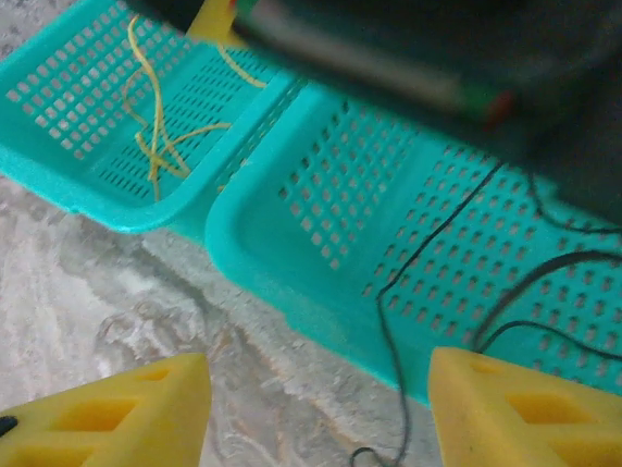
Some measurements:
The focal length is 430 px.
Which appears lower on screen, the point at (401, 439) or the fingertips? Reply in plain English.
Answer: The point at (401, 439) is lower in the photo.
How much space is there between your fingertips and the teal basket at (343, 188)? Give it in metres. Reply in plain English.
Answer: 0.165 meters, roughly.
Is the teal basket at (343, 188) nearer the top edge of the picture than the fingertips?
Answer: Yes.
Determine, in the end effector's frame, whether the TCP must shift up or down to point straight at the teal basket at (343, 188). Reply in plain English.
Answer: Move the gripper down.
